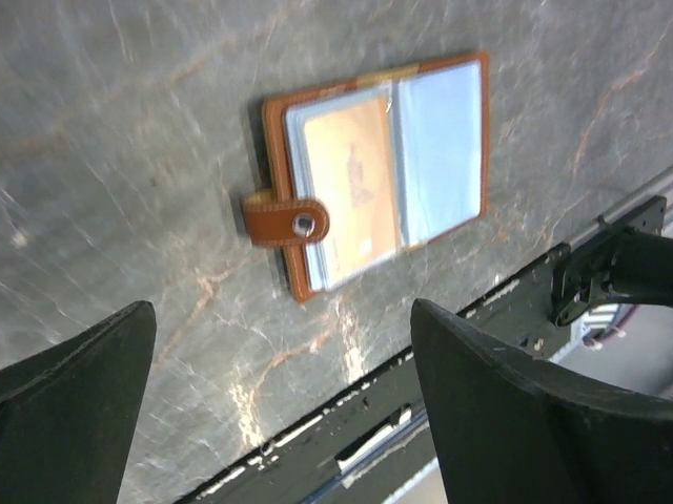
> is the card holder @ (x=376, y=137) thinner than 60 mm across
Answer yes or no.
no
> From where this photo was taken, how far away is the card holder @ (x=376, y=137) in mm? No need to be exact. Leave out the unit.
233
